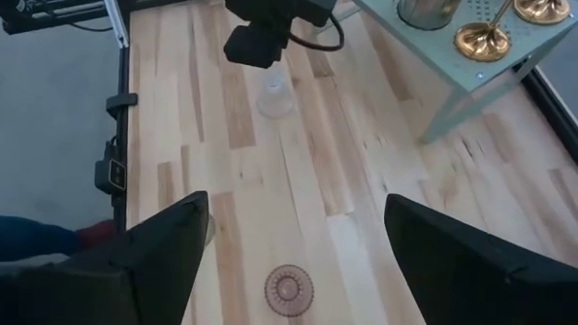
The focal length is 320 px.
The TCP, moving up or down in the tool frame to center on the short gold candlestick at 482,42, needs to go 0.05 m up.
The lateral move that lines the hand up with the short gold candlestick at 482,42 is 0.26 m to the right.
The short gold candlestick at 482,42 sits 0.40 m from the camera.
